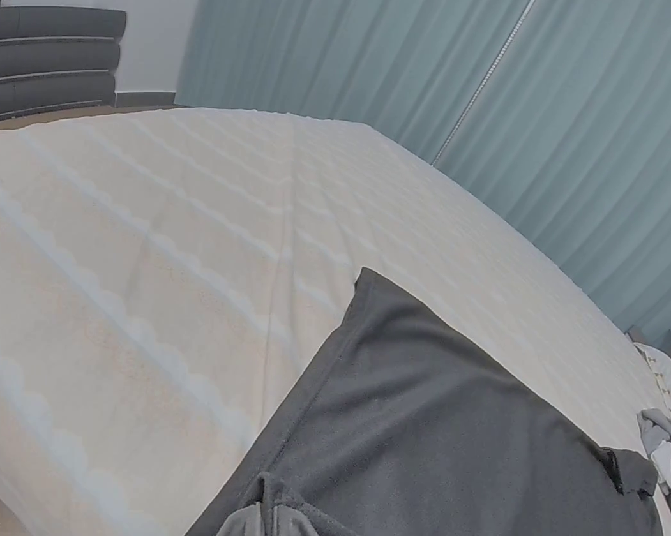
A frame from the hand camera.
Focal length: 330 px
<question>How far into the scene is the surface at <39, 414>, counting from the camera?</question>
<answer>around 11.2 cm</answer>
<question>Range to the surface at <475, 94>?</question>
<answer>around 146.2 cm</answer>
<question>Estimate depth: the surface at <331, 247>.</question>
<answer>around 37.5 cm</answer>
